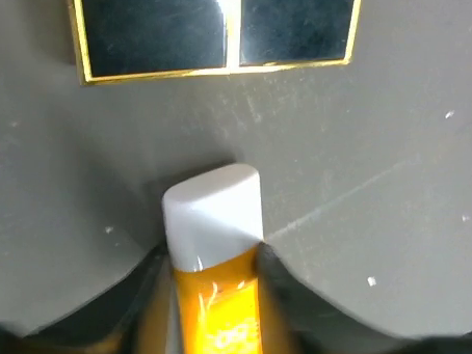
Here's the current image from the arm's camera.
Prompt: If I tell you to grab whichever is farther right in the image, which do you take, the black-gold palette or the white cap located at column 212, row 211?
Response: The white cap

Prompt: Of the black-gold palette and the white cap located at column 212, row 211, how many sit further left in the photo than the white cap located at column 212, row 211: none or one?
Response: One

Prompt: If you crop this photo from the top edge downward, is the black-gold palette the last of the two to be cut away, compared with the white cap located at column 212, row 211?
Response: No

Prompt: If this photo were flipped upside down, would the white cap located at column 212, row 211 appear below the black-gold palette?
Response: No

